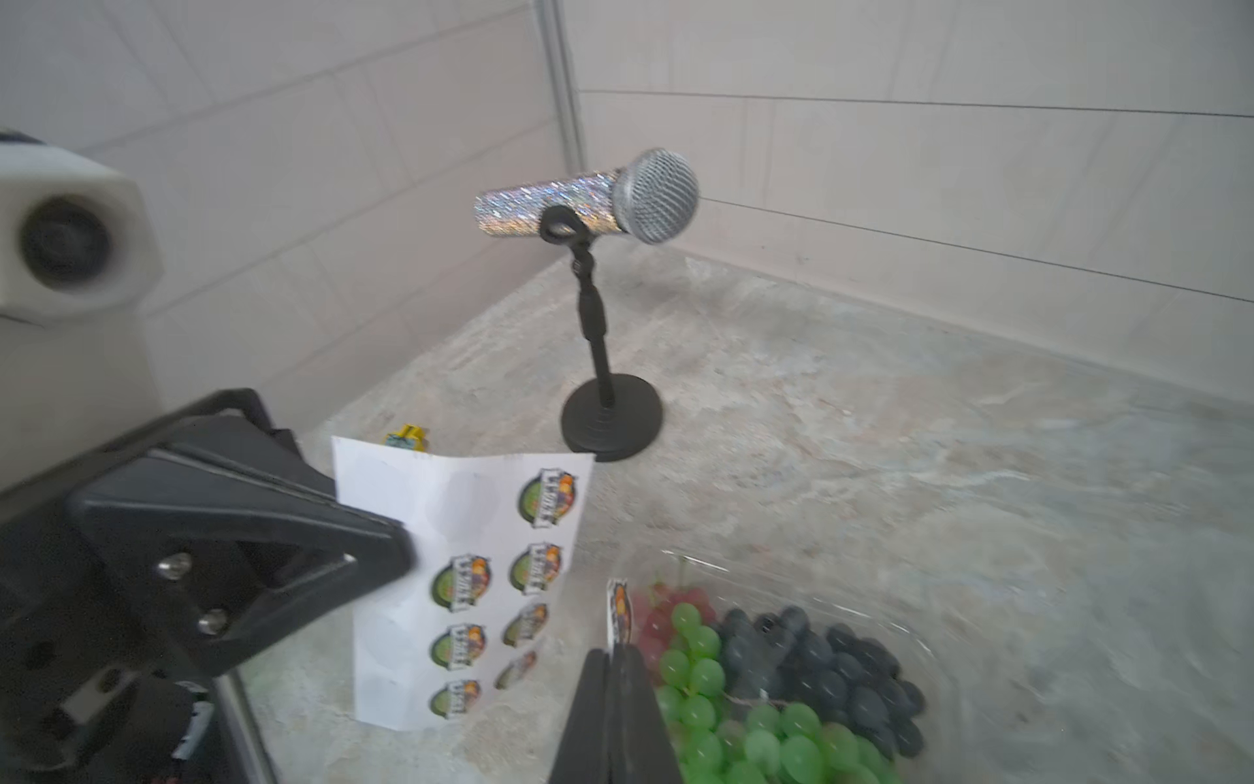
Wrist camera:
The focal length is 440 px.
To get to the large grape box at pixel 751,589 in this view, which way must the sticker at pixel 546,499 slide, left or right?
right
Would a finger opening of 38 millimetres be too small for the sticker?
No
Going from the black microphone stand at pixel 611,412 to the sticker at pixel 546,499, what are the camera-frame left/right, up/down and forward/back distances? (Unit: mm) Use signs: + is right and up and forward.
-24, -29, -331
Within the camera frame, is the black microphone stand at pixel 611,412 situated up or down from the large grape box at pixel 751,589?
up
